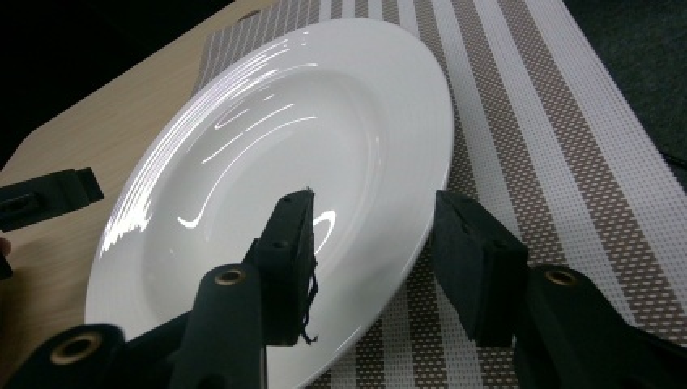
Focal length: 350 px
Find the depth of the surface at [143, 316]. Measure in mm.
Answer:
about 169 mm
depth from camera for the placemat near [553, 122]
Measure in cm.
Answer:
about 14.6 cm
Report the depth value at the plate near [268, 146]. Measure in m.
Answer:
about 0.228 m
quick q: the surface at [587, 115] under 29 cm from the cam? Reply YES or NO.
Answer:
YES
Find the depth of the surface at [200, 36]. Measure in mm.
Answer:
about 434 mm
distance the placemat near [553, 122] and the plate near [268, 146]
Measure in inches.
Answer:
about 6.2 in
